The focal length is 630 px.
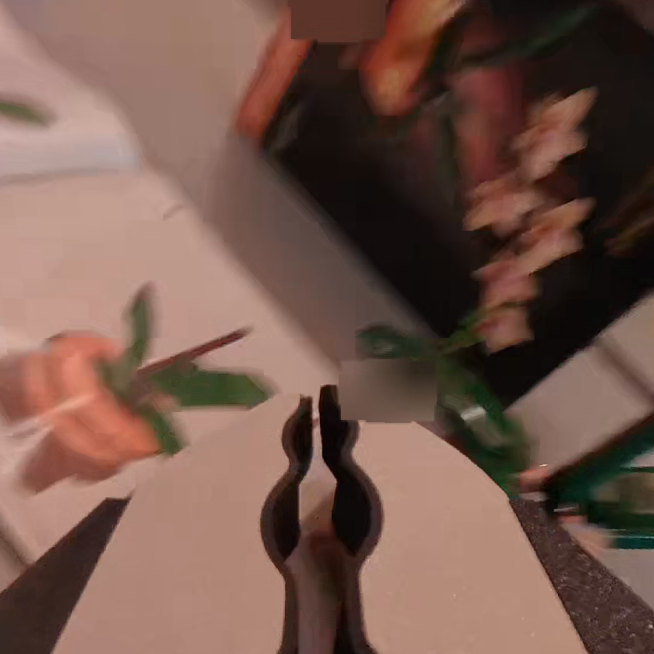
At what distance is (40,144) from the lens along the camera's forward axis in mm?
321

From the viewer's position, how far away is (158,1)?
515 mm

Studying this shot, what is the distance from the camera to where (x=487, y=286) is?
0.374m

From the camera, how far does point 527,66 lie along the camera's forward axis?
33.8 cm

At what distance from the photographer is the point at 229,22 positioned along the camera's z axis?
56.5cm

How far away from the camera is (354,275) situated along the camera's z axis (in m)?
0.407

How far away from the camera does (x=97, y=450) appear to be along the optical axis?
0.736 ft

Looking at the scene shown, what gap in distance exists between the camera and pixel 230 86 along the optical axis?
487 millimetres
